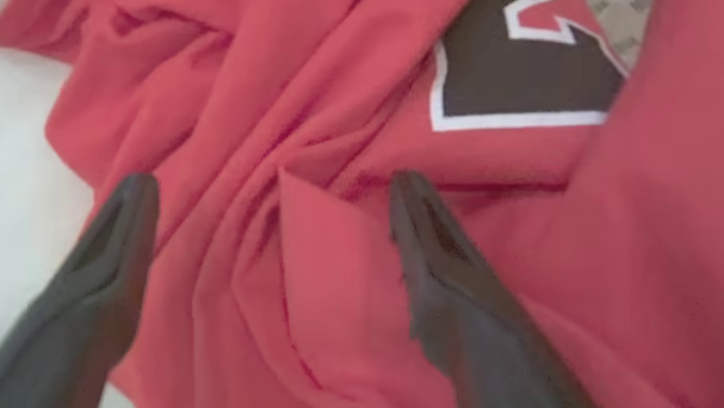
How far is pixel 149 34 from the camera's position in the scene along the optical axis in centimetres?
12.1

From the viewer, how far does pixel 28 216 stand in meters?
0.155

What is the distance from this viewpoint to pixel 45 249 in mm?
158

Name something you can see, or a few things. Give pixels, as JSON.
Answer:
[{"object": "red clothing", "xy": [307, 67]}]

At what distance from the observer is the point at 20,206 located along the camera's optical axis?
0.503ft

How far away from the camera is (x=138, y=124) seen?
123mm

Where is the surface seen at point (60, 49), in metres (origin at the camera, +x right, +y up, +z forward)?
(-0.078, 0.039, 0.138)

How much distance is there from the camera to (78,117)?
130 mm

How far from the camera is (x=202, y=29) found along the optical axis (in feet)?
0.403

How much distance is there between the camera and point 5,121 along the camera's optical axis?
0.481ft
